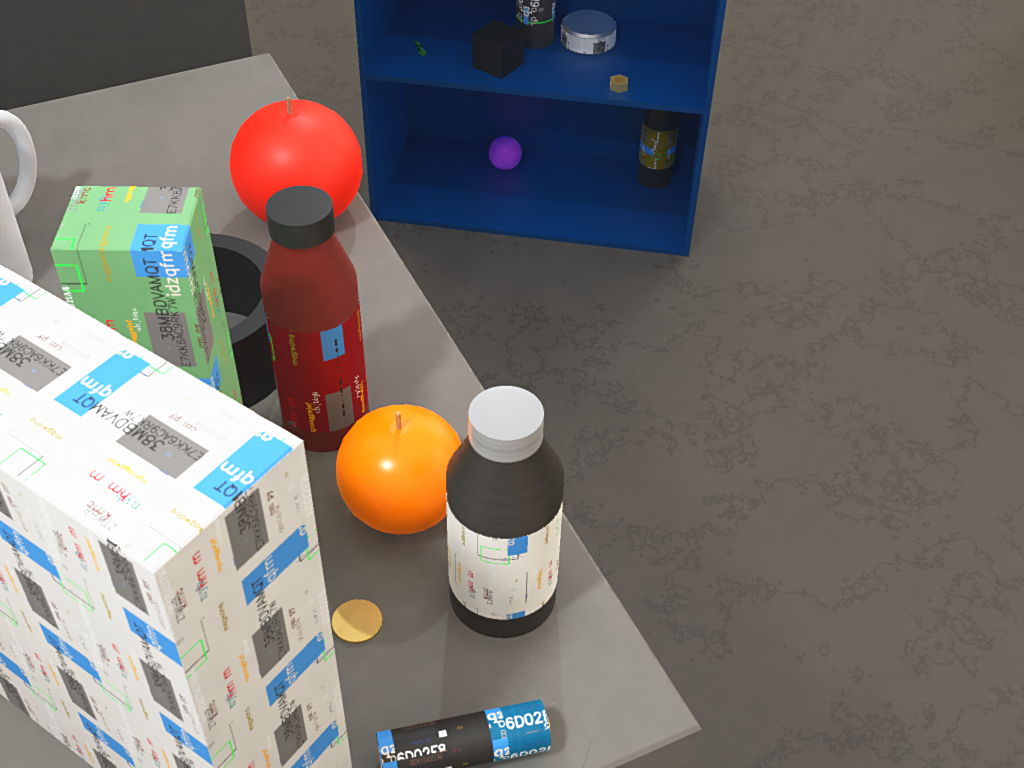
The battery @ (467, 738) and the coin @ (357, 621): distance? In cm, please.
8.8

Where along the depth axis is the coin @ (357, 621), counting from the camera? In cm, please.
57.3

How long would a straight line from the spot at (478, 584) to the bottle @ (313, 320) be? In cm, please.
14.5

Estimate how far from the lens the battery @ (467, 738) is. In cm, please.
51.3

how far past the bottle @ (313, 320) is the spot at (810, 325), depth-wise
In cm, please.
134.1

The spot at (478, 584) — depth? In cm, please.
54.5

